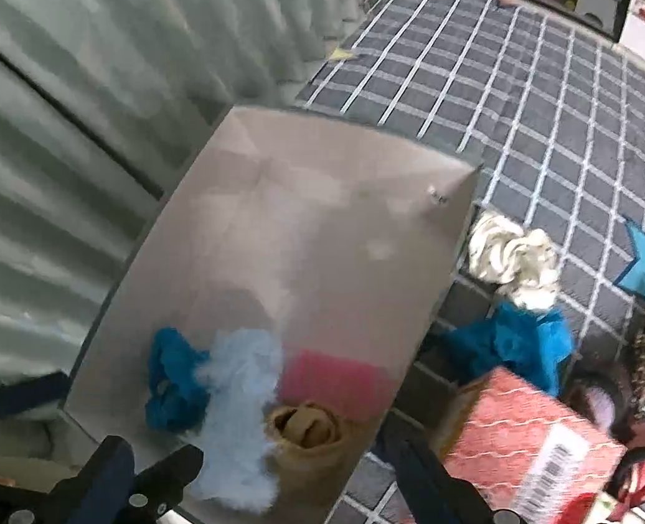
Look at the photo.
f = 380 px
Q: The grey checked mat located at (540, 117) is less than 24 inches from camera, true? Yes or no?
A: yes
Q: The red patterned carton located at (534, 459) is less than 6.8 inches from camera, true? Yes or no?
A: yes
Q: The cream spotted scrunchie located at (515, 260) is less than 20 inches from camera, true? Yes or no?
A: yes
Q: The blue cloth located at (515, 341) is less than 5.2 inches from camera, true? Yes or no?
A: no
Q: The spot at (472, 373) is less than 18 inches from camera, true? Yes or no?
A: yes
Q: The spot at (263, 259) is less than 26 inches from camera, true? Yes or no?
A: yes
